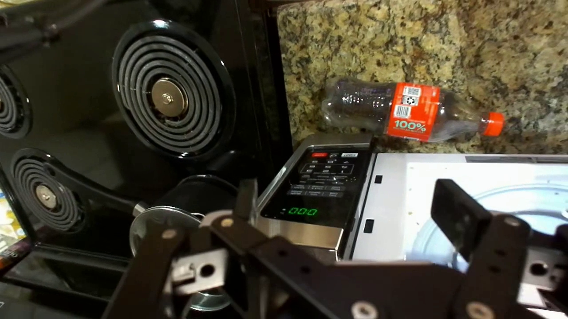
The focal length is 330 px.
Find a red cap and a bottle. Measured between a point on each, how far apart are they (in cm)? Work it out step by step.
Red cap: at (495, 120), depth ≈ 39.2 cm
Bottle: at (419, 112), depth ≈ 39.5 cm
Gap across the image ≈ 9.2 cm
Depth gap = 39.5 - 39.2 = 0.3 cm
Distance = √(gap across the image² + depth gap²) = √(9.2² + 0.3²) = 9.2 cm
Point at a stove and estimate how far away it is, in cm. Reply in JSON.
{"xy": [140, 106], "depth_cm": 54.5}
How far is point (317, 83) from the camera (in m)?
0.493
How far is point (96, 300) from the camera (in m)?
0.692
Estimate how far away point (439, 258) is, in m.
0.473
